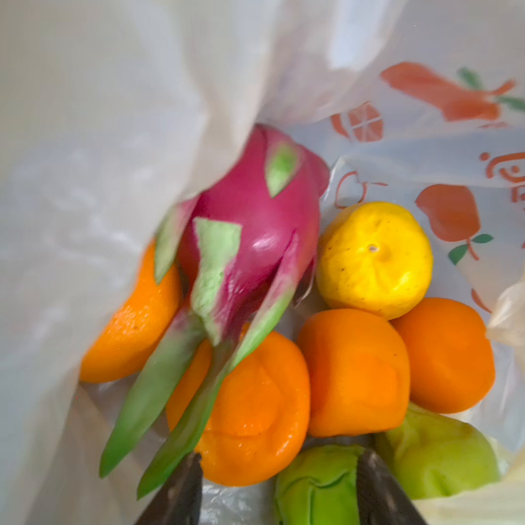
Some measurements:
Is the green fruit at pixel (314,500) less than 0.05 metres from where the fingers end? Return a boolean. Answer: false
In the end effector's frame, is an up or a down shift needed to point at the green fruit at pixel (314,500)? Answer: down
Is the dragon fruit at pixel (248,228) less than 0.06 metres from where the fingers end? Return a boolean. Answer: false
